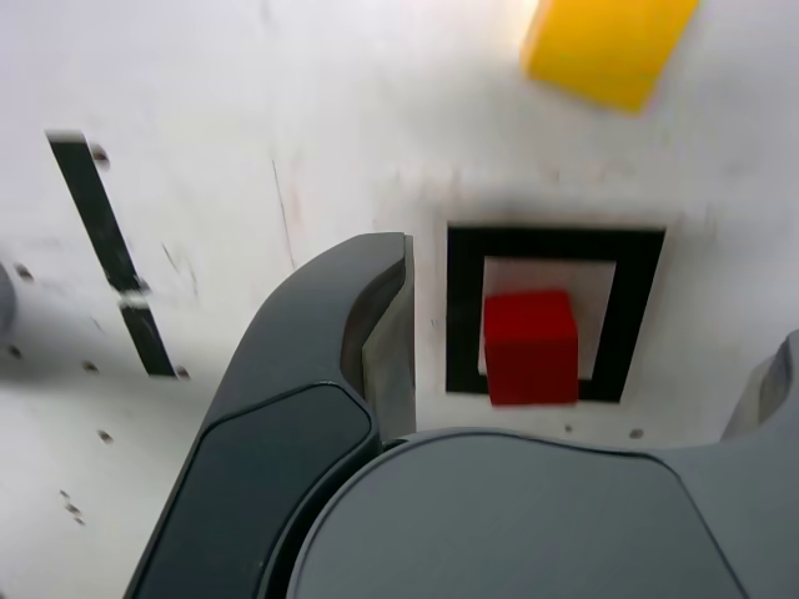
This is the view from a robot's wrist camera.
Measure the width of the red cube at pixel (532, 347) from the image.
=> Approx. 3.9 cm.
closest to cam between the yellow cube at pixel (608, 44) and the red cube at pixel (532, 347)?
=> The yellow cube.
